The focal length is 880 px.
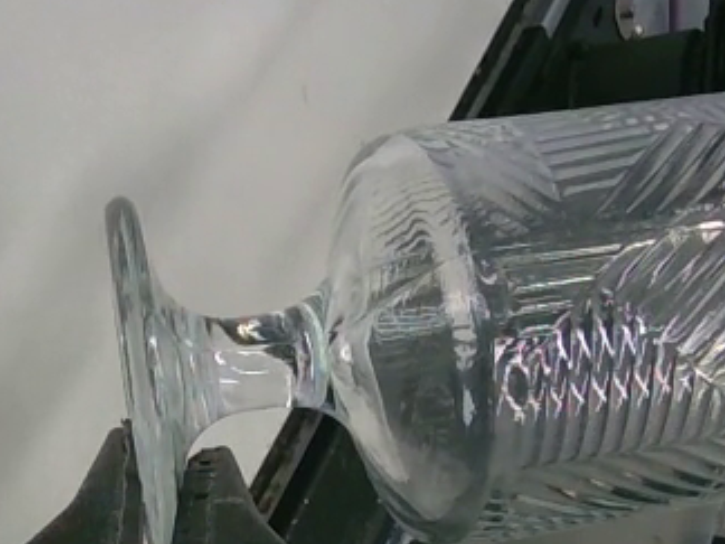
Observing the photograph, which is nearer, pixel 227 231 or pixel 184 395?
pixel 184 395

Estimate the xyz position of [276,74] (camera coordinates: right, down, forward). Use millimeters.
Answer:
(-28, -63, 288)

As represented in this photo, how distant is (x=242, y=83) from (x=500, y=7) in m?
0.195

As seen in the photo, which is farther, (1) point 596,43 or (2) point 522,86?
(1) point 596,43

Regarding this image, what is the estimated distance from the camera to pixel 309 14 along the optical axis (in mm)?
303

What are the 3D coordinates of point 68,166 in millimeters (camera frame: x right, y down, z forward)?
(-74, -27, 216)

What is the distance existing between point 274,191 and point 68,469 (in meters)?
0.115

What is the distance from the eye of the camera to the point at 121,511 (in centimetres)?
10.2

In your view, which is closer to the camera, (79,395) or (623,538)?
(79,395)

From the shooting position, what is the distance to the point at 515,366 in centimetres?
11.8

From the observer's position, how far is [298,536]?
299 mm

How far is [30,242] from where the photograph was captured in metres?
0.206

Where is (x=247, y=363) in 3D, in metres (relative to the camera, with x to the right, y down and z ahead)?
(-0.017, 0.013, 0.127)

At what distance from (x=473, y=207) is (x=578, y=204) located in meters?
0.014

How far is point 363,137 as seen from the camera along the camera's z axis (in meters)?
0.332

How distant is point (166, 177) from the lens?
0.245 meters

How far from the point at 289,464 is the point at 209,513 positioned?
0.195 meters

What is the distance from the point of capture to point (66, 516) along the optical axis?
10.0 cm

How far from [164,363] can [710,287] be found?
74 mm

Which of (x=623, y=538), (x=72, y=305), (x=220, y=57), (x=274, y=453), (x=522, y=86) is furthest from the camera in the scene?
(x=623, y=538)

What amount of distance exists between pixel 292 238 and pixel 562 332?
183mm

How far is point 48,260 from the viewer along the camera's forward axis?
0.689 ft

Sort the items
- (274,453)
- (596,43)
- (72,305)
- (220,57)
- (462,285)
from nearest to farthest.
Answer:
(462,285) → (72,305) → (220,57) → (274,453) → (596,43)
